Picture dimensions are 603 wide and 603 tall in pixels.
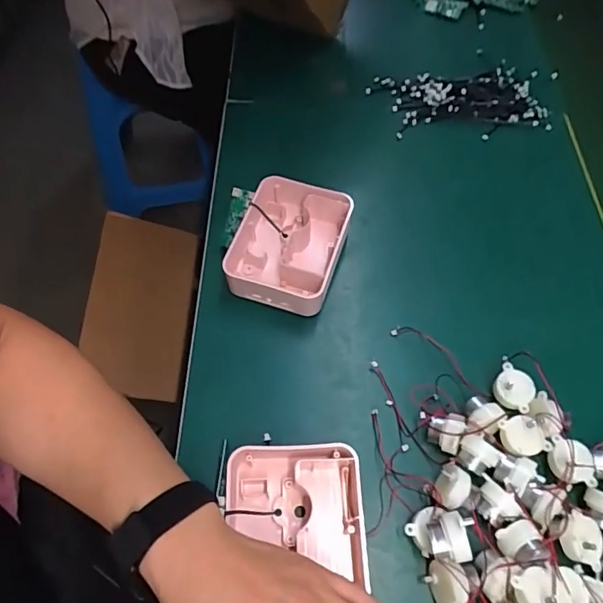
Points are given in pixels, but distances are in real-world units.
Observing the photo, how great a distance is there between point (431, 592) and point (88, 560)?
30.9 cm

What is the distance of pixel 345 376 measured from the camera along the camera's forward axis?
447 millimetres

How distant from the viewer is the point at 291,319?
1.591 feet

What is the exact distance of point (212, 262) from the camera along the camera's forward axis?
501mm

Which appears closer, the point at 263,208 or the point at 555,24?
the point at 263,208

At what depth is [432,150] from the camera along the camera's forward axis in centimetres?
59.8

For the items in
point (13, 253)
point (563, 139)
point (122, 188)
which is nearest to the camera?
point (563, 139)

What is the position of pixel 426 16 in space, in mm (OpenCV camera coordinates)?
(178, -405, 687)

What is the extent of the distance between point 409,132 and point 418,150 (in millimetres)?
24

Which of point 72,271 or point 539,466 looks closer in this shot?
point 539,466

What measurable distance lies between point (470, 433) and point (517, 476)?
4.5 cm

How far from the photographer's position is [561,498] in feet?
1.19

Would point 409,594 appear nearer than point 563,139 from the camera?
Yes

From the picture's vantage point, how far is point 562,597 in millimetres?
323

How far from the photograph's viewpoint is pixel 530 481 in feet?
1.22

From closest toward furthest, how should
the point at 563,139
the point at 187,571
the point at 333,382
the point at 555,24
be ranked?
the point at 187,571 < the point at 333,382 < the point at 563,139 < the point at 555,24

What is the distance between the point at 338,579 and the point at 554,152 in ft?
1.76

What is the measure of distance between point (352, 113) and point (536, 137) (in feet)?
0.75

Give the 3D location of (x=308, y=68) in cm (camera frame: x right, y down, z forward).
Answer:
(0.9, -29.7, 61.6)

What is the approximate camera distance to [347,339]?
461mm

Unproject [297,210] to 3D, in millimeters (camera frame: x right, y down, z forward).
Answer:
(-4, -98, 520)

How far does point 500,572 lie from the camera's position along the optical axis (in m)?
0.34

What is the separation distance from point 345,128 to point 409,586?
1.694ft
